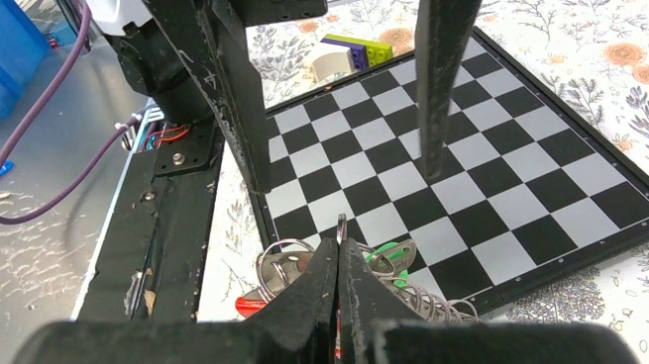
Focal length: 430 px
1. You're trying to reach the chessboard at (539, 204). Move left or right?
right
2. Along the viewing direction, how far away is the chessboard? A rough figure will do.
14 inches
